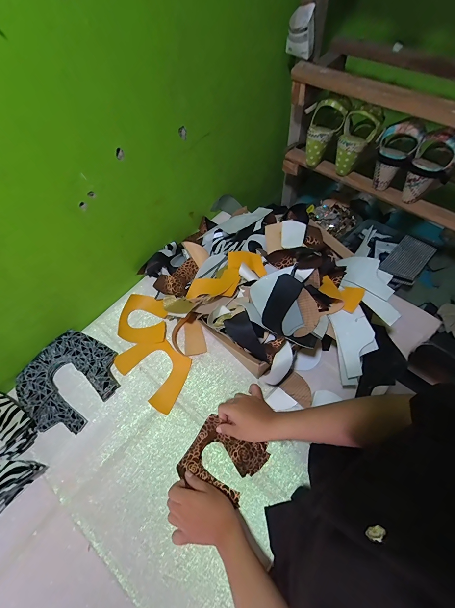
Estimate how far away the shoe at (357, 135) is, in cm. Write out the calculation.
Edges: (371, 104), (342, 176)
True size across the view: about 18.2 cm
Size in pixels = sqrt((371 - 342)^2 + (176 - 104)^2) = 78 px
Focal length: about 280 px
Depth = focal length * true size / size in pixels = 280 * 18.2 / 78 = 65.3 cm
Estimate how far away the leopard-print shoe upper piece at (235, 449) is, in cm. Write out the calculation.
Edges: (197, 433), (260, 469)
True size across the view: about 13.5 cm
Size in pixels = sqrt((260 - 197)^2 + (469 - 433)^2) = 73 px
Depth = focal length * true size / size in pixels = 280 * 13.5 / 73 = 51.8 cm
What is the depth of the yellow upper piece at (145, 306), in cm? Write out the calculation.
Edges: (142, 295), (142, 343)
True size across the view: about 11.6 cm
Size in pixels = 343 - 295 = 48 px
Depth = focal length * true size / size in pixels = 280 * 11.6 / 48 = 67.7 cm
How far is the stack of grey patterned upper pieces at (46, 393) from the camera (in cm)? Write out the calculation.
Edges: (111, 349), (39, 430)
True size across the view: about 23.4 cm
Size in pixels = sqrt((111 - 39)^2 + (430 - 349)^2) = 108 px
Depth = focal length * true size / size in pixels = 280 * 23.4 / 108 = 60.7 cm
